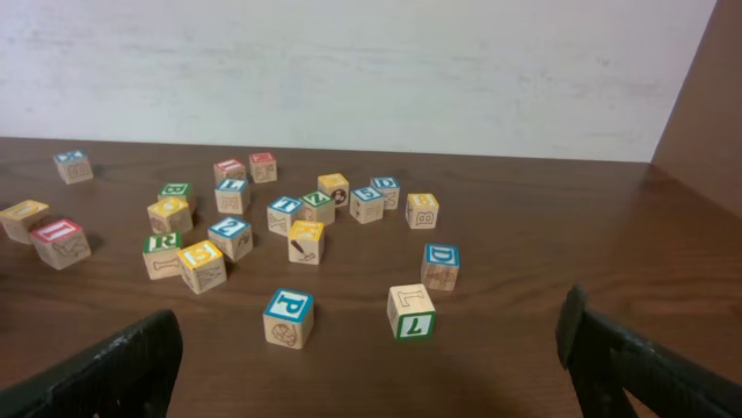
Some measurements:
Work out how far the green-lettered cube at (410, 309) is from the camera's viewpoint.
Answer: 11.3 in
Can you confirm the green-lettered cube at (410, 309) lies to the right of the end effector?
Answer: yes
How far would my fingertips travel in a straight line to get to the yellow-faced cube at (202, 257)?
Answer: 10.5 in
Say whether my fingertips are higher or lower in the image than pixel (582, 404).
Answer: higher
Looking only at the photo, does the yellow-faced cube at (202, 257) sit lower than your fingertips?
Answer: no
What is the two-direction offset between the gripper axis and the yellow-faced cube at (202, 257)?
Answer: left 5.6 in, then down 4.0 in
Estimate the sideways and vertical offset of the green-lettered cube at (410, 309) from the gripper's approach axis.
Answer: right 1.3 in, then down 4.7 in
